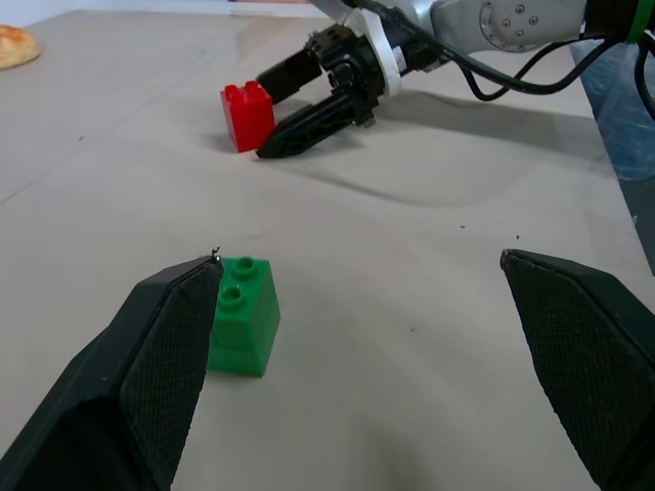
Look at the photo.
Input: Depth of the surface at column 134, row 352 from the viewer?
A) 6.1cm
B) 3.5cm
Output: A)
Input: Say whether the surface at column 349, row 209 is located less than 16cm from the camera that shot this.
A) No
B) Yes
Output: A)
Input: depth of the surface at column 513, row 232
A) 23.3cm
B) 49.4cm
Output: A)
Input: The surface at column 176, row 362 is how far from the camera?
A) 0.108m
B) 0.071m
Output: B)
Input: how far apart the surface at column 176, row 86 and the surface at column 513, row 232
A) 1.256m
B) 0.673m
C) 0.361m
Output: C)
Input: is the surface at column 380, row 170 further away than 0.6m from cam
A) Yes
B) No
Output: B)
